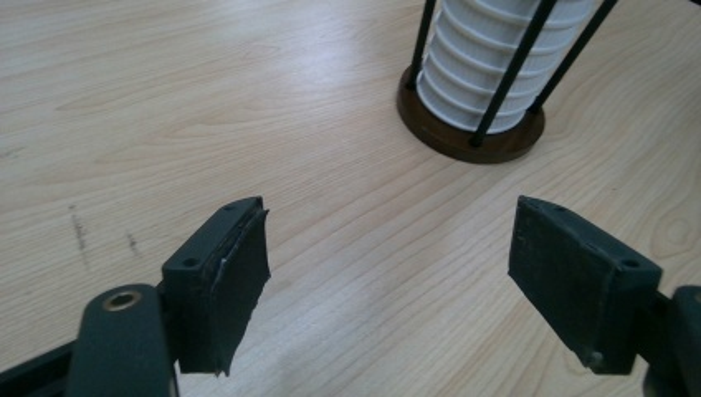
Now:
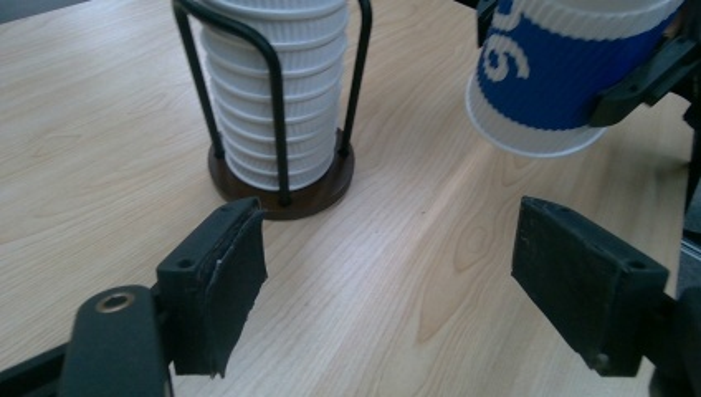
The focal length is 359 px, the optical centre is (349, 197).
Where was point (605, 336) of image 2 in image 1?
on the gripper
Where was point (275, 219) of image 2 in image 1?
[458, 159]
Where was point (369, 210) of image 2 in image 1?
[555, 173]
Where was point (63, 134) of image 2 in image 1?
[267, 44]
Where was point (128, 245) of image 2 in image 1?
[322, 149]
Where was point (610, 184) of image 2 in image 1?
out of view
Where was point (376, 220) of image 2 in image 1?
[562, 184]
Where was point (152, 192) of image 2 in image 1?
[344, 109]
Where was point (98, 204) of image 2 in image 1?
[296, 108]
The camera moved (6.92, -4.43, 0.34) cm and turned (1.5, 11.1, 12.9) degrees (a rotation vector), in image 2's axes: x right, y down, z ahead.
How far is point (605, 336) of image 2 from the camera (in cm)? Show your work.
Match in image 1: it moves with the camera, so can't triangulate
Depth by eye ≈ 6.8 cm
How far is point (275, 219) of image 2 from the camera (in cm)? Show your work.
Match in image 1: (458, 159)
Lens distortion: small
Without the rotation = (458, 159) rotated by (-1.5, -11.1, -12.9) degrees = (376, 155)
Shift in x = 376 − 275 = 101 px
Pixels from centre = 376 − 349 = 27 px
Depth = (focal length × move right − pixels from centre × move ahead) ÷ shift = (359 × 6.92 − 27 × 0.34) ÷ 101 = (2484.28 − 9.18) ÷ 101 = 2475.1 ÷ 101 = 24.5 cm
